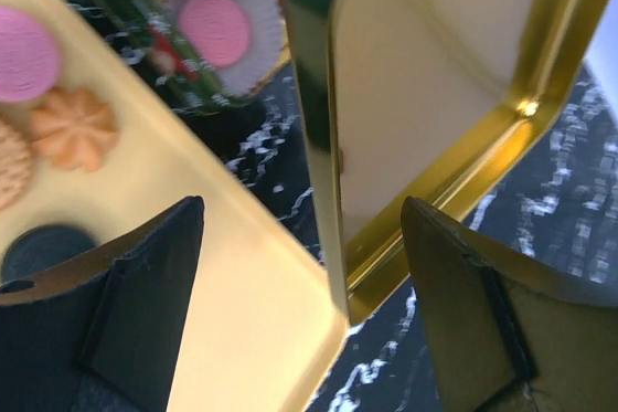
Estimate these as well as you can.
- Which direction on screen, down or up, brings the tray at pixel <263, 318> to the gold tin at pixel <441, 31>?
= up
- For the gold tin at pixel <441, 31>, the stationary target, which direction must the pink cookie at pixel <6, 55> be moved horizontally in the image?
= right
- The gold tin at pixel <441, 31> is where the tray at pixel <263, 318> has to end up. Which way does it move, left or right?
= right
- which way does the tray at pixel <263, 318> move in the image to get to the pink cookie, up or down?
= up
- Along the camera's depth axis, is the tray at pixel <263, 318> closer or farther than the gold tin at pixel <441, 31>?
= farther
